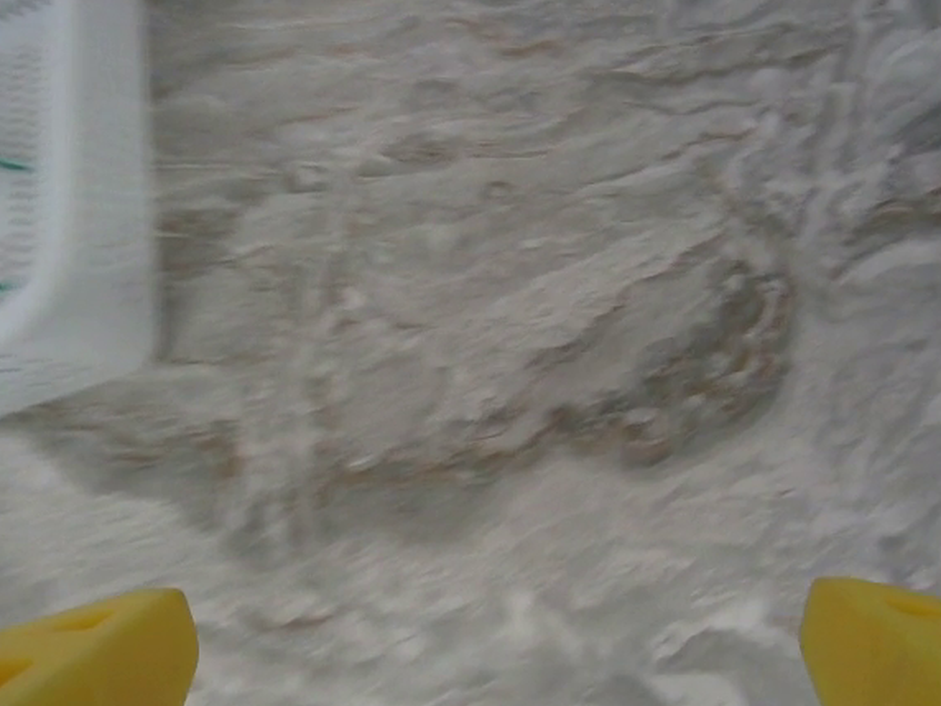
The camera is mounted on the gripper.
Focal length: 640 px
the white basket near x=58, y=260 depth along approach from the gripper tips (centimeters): 13.6
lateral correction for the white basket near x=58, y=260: left
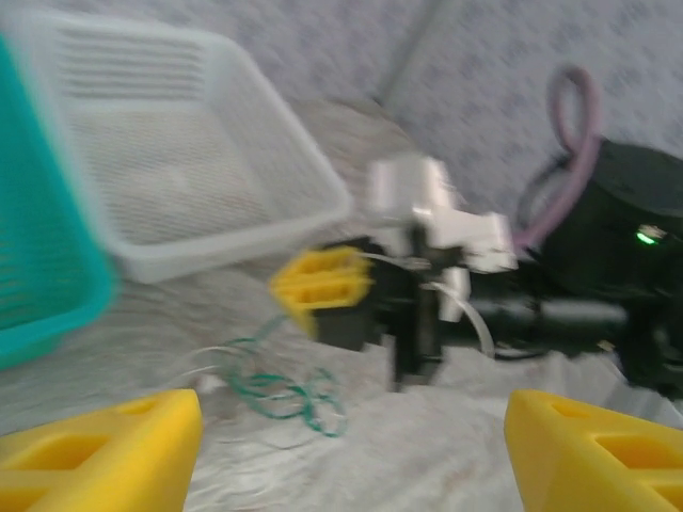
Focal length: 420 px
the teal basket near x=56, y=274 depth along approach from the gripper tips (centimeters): 23.6
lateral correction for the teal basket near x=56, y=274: left
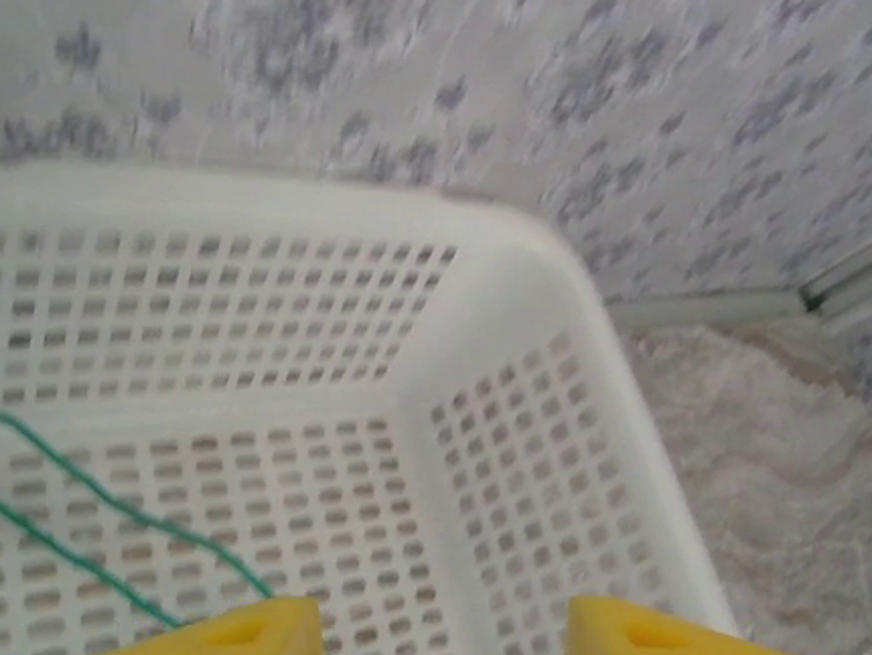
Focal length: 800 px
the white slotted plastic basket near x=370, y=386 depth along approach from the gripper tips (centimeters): 24.2
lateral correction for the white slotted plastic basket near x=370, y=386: left
